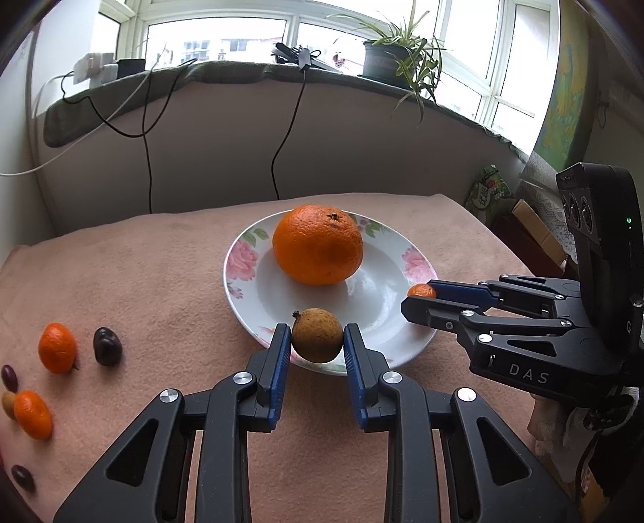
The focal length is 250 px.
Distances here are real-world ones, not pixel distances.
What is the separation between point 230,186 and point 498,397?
1.550ft

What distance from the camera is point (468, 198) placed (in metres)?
0.731

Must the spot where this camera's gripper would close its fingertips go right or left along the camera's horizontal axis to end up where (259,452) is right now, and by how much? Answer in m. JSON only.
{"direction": "left", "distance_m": 0.032}

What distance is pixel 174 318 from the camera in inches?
6.52

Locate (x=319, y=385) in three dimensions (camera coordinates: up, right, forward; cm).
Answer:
(-7.7, 0.1, 14.9)

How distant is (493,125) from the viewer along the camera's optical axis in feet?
4.491

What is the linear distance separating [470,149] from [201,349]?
2.635 feet

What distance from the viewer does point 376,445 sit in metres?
0.119

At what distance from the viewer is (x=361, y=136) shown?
1.449ft

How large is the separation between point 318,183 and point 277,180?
0.085 metres

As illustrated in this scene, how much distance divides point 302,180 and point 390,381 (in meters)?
0.436

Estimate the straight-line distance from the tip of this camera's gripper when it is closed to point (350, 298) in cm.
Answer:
8.4

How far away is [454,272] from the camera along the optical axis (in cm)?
26.2

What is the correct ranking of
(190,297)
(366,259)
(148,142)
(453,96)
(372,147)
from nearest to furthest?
1. (190,297)
2. (366,259)
3. (148,142)
4. (372,147)
5. (453,96)

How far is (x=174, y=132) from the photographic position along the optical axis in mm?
300

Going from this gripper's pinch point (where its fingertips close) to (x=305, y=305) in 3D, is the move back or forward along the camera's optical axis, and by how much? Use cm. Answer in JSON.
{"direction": "forward", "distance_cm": 6.4}

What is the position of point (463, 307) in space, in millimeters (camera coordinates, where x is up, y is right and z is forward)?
(-23, 85, 125)

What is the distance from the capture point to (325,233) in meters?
0.177

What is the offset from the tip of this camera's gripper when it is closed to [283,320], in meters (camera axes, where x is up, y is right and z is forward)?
(-0.003, -0.024, 0.040)

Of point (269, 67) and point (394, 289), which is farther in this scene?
point (269, 67)

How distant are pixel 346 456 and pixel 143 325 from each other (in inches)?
6.74

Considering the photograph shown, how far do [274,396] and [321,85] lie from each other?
452 millimetres

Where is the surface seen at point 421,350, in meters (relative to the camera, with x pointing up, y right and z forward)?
(-0.053, 0.067, 0.143)

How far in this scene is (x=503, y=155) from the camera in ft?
2.118

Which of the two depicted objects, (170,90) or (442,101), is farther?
(442,101)

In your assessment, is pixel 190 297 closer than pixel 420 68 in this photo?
Yes

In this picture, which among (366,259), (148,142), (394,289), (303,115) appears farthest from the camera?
(303,115)
